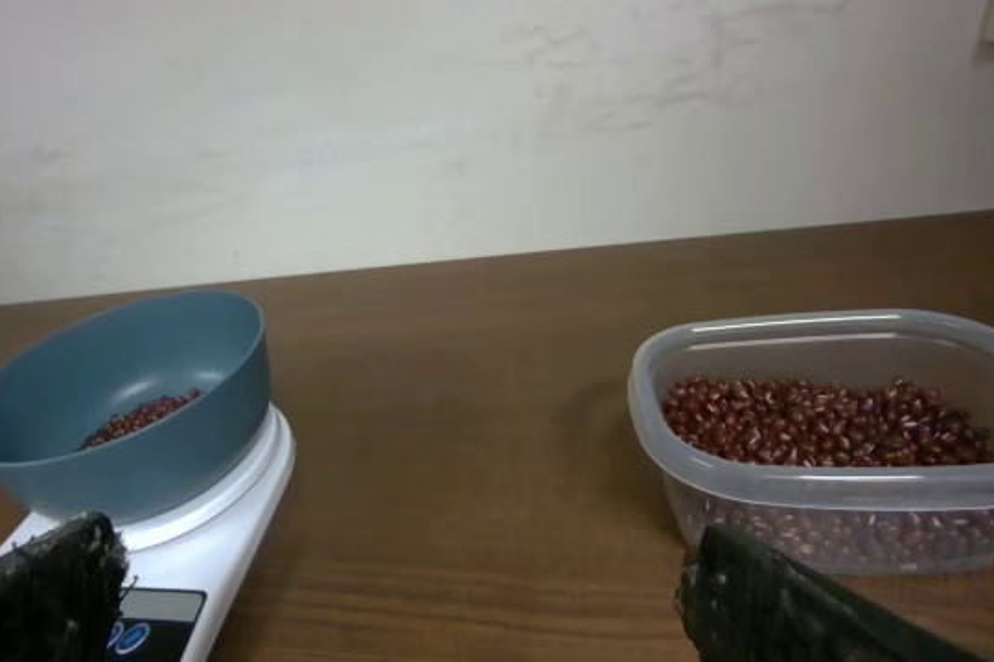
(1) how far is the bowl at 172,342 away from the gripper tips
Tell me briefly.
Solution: Close to 35.2 centimetres.
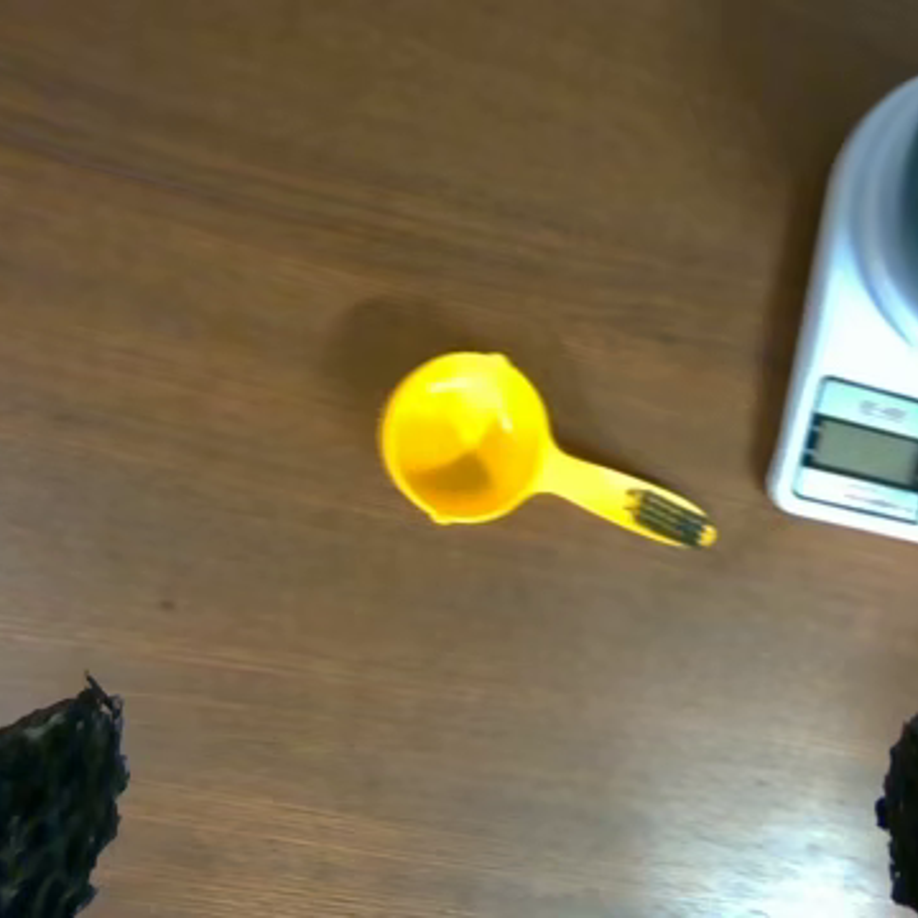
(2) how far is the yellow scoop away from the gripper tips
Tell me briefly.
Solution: Close to 25.3 centimetres.
